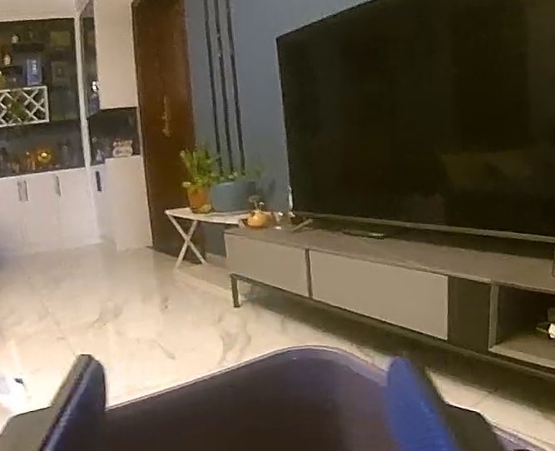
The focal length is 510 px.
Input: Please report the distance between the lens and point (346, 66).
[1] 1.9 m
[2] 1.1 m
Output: 1
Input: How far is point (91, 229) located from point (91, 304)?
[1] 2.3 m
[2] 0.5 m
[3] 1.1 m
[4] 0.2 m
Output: 1
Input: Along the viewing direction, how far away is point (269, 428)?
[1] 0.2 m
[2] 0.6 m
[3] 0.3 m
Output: 3
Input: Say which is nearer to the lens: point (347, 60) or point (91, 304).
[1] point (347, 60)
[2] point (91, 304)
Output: 1
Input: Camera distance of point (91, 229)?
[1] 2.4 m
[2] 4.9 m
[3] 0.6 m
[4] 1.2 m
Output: 2
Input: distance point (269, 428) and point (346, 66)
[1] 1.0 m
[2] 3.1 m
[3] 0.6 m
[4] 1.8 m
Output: 4
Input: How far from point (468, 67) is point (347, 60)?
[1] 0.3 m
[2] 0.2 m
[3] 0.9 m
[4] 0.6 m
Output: 4
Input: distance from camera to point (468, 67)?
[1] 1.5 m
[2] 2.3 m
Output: 1
